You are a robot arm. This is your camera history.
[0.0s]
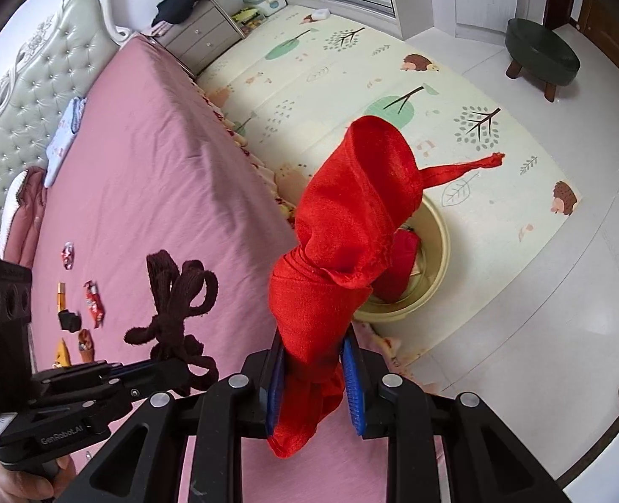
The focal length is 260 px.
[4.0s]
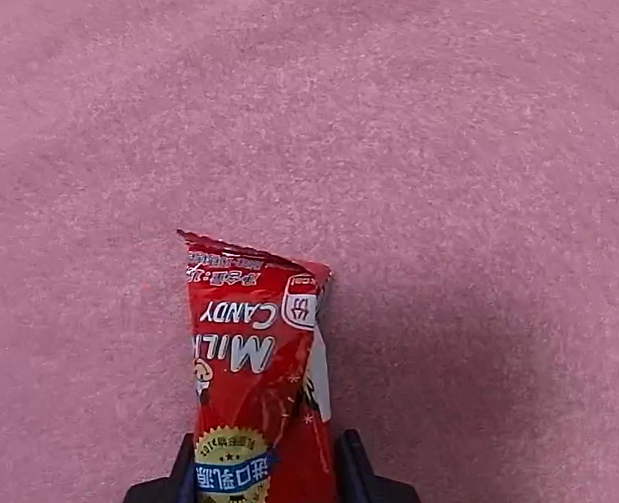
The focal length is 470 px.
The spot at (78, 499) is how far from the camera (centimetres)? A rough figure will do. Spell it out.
eleven centimetres
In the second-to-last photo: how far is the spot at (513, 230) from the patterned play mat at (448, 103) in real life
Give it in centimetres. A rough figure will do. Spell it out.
forty-nine centimetres
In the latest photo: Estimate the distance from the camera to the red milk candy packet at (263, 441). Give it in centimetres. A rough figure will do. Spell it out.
ten centimetres
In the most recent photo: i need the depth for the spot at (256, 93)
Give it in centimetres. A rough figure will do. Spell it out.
thirteen centimetres
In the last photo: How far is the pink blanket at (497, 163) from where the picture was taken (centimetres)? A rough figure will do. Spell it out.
thirteen centimetres
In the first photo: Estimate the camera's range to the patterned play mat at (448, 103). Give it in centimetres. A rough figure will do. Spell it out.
seventy-one centimetres
